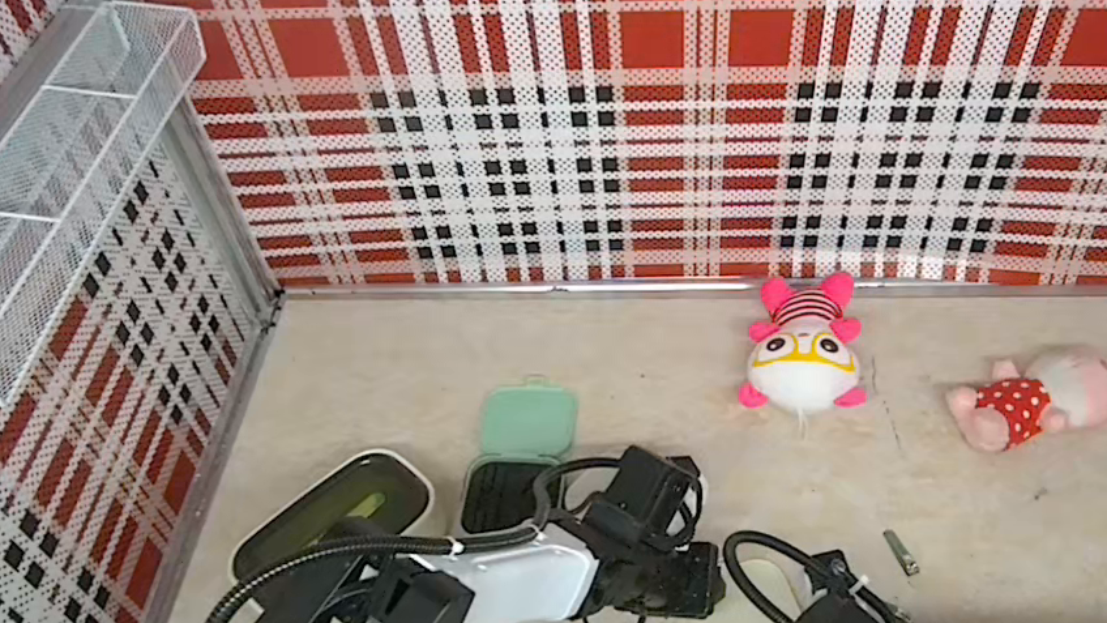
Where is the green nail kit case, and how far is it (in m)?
(531, 425), 1.103 m
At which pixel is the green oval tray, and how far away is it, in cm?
(372, 491), 96.9 cm
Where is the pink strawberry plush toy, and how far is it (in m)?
(1014, 406), 1.041 m
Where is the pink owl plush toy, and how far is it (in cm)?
(804, 348), 106.5 cm
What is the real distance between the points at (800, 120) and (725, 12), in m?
0.168
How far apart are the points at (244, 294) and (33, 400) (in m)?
0.399
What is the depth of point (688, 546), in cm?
87.1
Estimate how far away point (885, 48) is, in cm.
102.4
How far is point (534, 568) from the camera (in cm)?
63.0
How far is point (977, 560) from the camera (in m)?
0.996
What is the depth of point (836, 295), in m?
1.140
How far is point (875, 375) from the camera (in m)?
1.152
